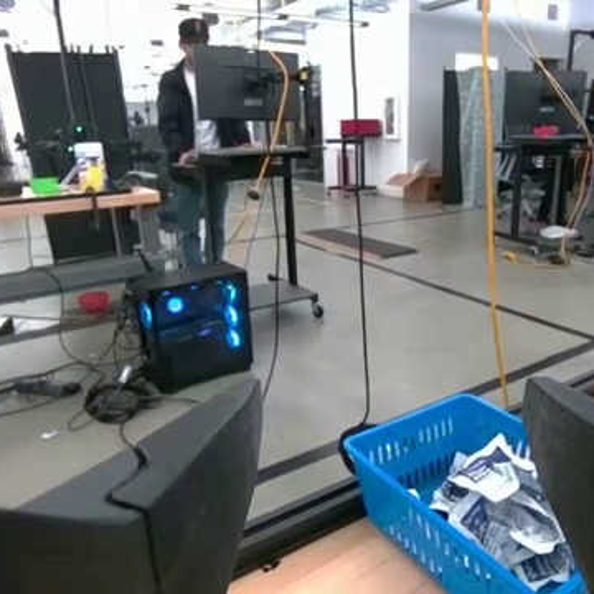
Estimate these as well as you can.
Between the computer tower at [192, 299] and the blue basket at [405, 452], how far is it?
About 1.94 m apart.
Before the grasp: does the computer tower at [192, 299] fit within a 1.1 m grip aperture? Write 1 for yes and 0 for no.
1
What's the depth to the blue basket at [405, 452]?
It's roughly 0.35 m from the lens.
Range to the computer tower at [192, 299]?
It's about 2.18 m away.
